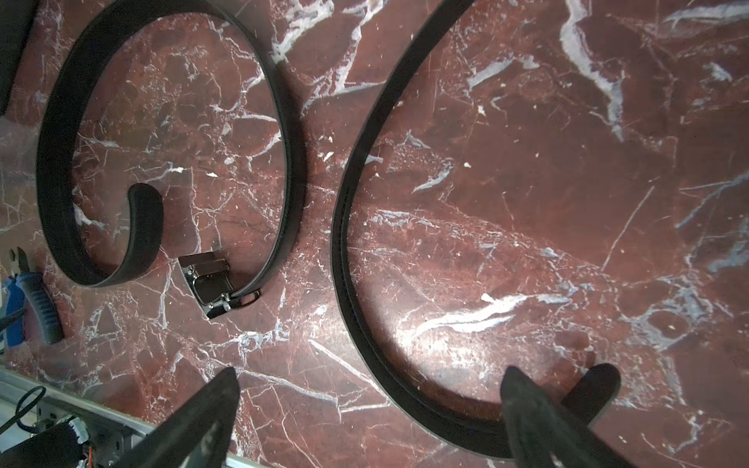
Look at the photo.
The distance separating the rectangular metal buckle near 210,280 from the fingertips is 243 mm.
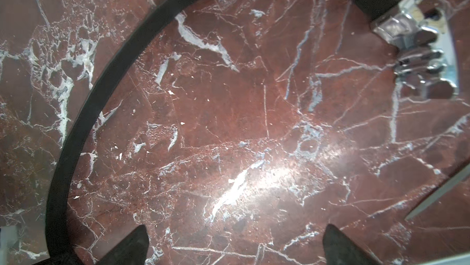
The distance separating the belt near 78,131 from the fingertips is 308 mm.
